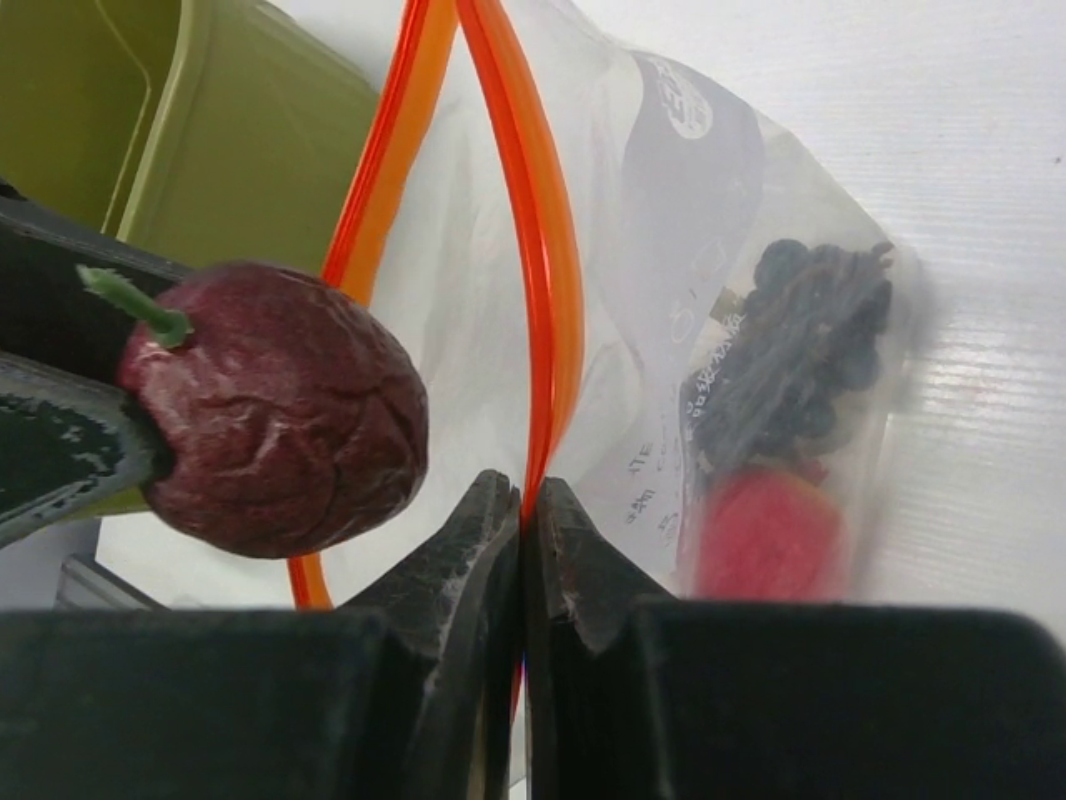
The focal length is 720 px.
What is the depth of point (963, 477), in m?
0.295
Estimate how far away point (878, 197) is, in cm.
32.2
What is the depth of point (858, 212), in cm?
32.5
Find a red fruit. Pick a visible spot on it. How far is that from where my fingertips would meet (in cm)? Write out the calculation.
Where the fingertips would meet: at (522, 485), depth ~ 14.9 cm
Red fruit: at (282, 399), depth ~ 12.1 cm
Forward = object depth - fingertip depth = 12.1 - 14.9 = -2.8 cm
Right of the fingertips ~ -4.0 cm
Down from the fingertips ~ -1.8 cm
Straight-line distance = sqrt(forward**2 + right**2 + down**2) = sqrt((-2.8)**2 + (-4.0)**2 + (-1.8)**2) = 5.2 cm
